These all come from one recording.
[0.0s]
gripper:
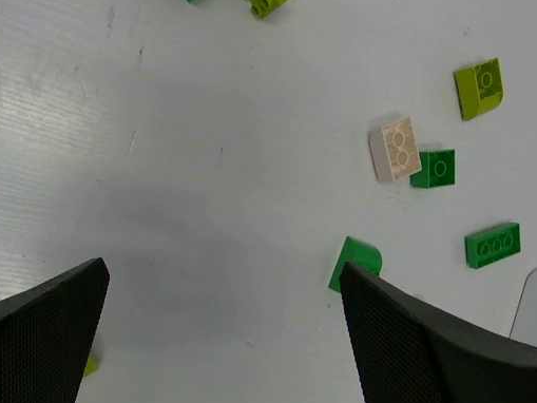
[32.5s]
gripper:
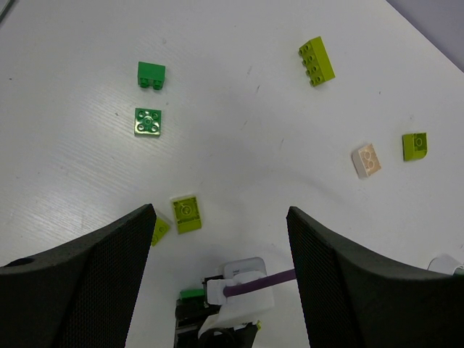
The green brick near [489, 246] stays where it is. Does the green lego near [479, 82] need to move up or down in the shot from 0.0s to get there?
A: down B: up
A
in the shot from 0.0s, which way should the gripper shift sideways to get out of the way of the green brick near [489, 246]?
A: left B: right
A
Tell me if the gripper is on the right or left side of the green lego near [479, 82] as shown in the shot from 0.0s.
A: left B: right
A
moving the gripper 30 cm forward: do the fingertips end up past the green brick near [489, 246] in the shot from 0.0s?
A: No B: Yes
B
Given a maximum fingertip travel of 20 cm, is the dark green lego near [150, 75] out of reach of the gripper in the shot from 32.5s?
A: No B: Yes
B
